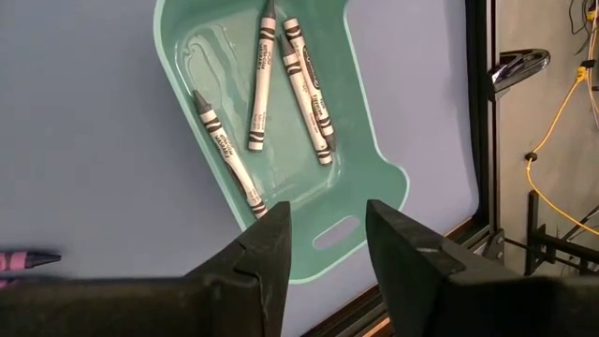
How far do the arm's fingertips sit from the teal tray at column 375, row 178? [millimeters] A rough figure will do. Number only.

107

